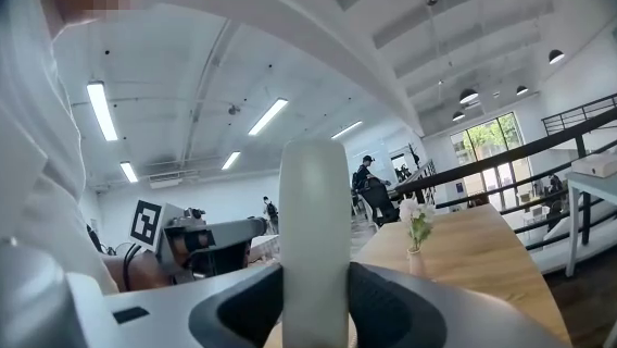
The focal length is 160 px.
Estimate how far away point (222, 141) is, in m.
4.278
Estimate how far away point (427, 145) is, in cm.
591.0
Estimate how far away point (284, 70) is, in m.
2.798
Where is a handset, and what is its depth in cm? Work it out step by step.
Location: (316, 235)
Endpoints: (281, 263), (349, 263)
Span in pixels = 349 - 281 = 68 px
Actual span ~ 4.2 cm
Distance from the camera = focal length * actual span / span in pixels = 160 * 4.2 / 68 = 9.9 cm
